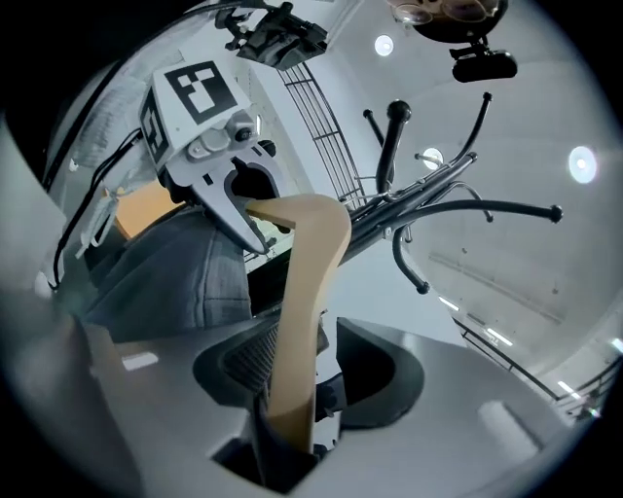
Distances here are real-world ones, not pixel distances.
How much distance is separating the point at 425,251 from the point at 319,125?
540.4cm

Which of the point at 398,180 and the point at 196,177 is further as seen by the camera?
the point at 398,180

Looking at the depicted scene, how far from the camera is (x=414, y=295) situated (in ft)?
6.710

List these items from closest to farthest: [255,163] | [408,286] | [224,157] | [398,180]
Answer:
[224,157], [255,163], [408,286], [398,180]

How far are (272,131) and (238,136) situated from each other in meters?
3.883

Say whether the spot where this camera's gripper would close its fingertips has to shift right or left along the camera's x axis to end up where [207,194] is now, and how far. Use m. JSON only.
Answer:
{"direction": "left", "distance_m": 0.087}

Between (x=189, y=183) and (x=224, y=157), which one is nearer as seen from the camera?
(x=189, y=183)

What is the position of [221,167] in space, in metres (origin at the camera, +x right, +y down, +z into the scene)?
(-0.090, -0.079, 0.126)

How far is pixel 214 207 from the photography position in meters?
0.120

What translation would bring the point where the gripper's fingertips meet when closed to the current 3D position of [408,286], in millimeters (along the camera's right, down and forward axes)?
(1705, 648, 2118)

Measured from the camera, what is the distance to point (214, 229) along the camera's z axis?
13.2 cm

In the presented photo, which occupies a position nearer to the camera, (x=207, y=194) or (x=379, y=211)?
(x=207, y=194)

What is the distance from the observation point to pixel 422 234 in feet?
14.643

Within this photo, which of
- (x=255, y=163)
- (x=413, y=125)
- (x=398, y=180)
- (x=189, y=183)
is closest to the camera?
(x=189, y=183)

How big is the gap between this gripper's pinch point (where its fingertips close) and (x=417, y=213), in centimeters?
19.0

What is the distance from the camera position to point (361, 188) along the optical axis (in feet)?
11.881

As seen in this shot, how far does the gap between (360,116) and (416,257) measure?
538.8 centimetres

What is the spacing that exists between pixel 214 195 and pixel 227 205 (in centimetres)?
1.5

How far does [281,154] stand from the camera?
3206 mm

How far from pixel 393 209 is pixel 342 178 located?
3824mm

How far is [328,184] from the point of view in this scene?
11.587 feet

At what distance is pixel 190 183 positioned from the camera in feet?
0.344

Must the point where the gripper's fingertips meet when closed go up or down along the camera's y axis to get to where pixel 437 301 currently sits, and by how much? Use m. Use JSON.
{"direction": "down", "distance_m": 0.796}

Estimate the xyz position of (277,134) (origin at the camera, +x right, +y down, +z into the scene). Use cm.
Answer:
(-75.3, -262.1, 294.6)

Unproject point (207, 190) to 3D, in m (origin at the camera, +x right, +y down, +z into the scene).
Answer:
(-0.095, -0.052, 0.116)

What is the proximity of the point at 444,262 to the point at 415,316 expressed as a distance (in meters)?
4.014

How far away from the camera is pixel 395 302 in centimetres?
209.2
